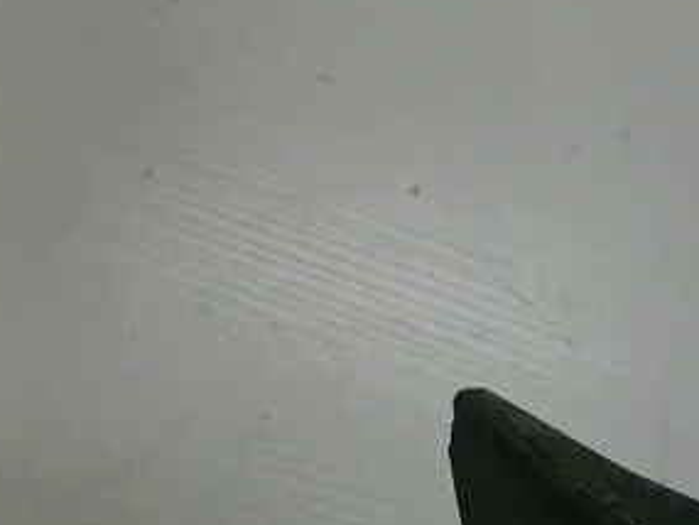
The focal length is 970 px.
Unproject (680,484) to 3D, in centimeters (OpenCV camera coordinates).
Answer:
(10.6, 7.3, 33.2)

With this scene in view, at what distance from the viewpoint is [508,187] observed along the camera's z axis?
33.2 cm

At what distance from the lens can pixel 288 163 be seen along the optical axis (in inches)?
12.57

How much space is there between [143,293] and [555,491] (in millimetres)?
217

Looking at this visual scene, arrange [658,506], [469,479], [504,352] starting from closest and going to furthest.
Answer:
1. [658,506]
2. [469,479]
3. [504,352]

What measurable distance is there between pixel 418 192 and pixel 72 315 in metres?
0.120

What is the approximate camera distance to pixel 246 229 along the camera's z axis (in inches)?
12.37

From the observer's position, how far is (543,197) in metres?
0.334

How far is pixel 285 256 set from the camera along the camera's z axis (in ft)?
1.036

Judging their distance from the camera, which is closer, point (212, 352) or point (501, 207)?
point (212, 352)

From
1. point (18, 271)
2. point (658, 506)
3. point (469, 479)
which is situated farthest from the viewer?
point (18, 271)

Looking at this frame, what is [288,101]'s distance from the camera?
0.321m

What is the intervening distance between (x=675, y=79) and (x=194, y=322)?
0.182 meters

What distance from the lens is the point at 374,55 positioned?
0.329 meters

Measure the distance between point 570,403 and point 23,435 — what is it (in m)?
0.177

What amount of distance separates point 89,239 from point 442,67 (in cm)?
13.0

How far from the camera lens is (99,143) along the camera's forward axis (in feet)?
1.011

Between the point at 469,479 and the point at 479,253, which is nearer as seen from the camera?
the point at 469,479

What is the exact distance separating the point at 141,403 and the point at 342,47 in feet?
0.441

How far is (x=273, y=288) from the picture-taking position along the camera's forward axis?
1.029 ft

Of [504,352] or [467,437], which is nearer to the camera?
[467,437]

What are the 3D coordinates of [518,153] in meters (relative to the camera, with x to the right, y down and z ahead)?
(0.055, -0.036, 0.334)

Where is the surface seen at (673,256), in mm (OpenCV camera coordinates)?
(106, -2, 341)
